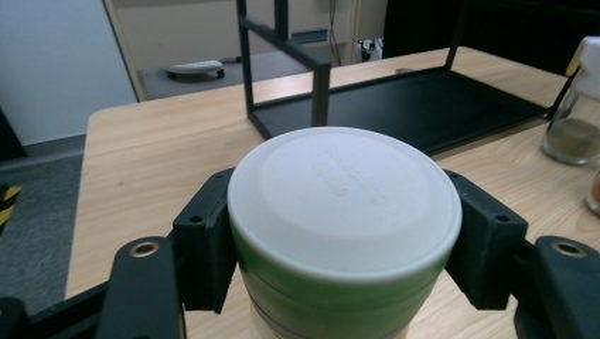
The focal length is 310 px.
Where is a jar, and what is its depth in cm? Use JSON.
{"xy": [343, 233], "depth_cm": 6.8}
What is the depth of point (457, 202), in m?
0.08
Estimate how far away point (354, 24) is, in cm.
174.4
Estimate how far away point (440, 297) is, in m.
0.24
